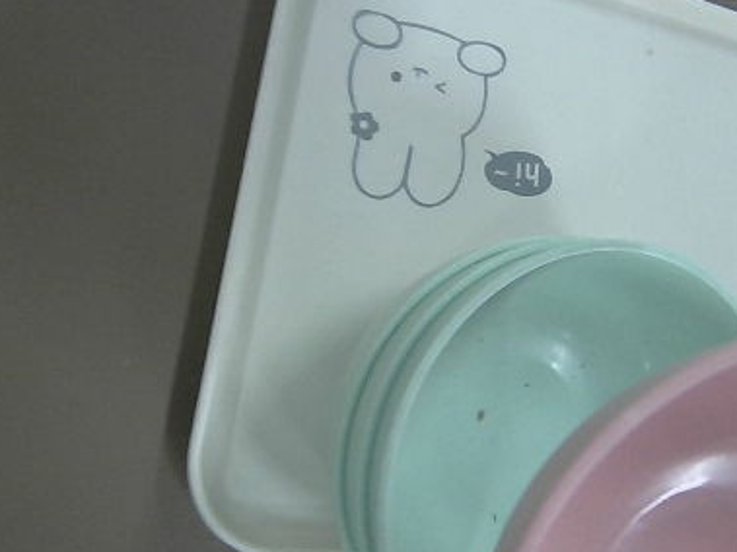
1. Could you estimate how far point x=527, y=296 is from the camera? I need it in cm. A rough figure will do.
29 centimeters
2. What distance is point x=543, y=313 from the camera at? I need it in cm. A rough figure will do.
30 centimeters
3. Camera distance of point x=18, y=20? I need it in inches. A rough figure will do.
11 inches
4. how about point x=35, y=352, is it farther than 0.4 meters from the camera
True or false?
False
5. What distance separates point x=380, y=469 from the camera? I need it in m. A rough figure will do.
0.25 meters
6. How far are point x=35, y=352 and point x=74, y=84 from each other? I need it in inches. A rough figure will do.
3 inches
